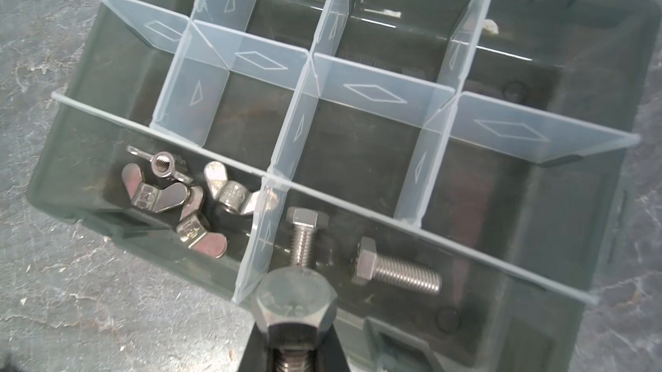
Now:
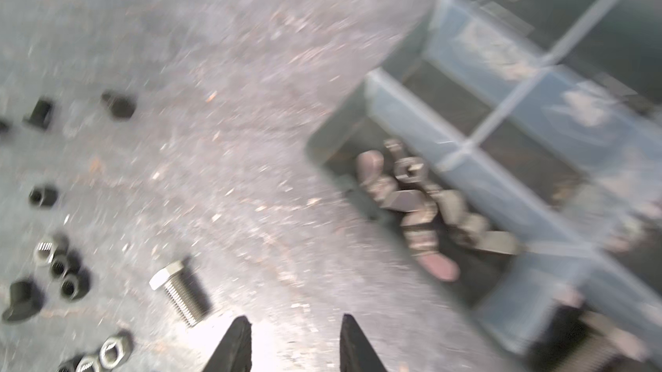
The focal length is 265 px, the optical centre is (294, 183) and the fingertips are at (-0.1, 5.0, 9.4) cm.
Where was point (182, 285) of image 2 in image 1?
out of view
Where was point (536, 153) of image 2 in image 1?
[275, 94]
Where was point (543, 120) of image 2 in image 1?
[249, 64]
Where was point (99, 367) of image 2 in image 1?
out of view
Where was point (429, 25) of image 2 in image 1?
[124, 22]
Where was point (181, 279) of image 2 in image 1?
out of view
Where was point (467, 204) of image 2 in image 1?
[227, 172]
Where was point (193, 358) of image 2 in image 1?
out of view
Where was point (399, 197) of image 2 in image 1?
[163, 197]
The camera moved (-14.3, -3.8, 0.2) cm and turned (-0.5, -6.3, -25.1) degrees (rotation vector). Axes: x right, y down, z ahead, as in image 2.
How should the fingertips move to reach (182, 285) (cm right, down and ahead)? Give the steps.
Match in image 1: out of view, so can't triangulate
Depth ≈ 22.0 cm
Right of the camera ≈ -9.3 cm
Down from the camera ≈ 7.9 cm
From the fingertips = (right, down, depth) - fingertips = (-9.3, 7.9, 22.0) - (-0.1, 5.0, 9.4) = (-9.2, 2.9, 12.6) cm
Would the fingertips close on that exact spot? no
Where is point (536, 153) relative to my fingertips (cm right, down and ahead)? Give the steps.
Match in image 1: (275, 94)
Lens distortion: small
Corrected for the turn = (275, 94) rotated by (0.5, 6.3, 25.1) degrees = (344, 98)
Parallax in x = 344 - 536 = -192 px
Pixels from centre = 344 - 294 = 50 px
Depth = (focal length × move right - pixels from centre × move ahead) / parallax = (265 × (-14.3) - 50 × 0.2) / (-192) = (-3789.5 - 10) / (-192) = -3799.5 / (-192) = 19.8 cm
Right of the camera = (x - centre x) × depth / focal length = (536 - 294) × 19.8 / 265 = 18.1 cm
Down from the camera = (y - centre y) × depth / focal length = (153 - 183) × 19.8 / 265 = -2.2 cm
From the fingertips = (right, down, depth) - fingertips = (18.1, -2.2, 19.8) - (-0.1, 5.0, 9.4) = (18.2, -7.2, 10.4) cm
Would the fingertips close on that exact spot? no
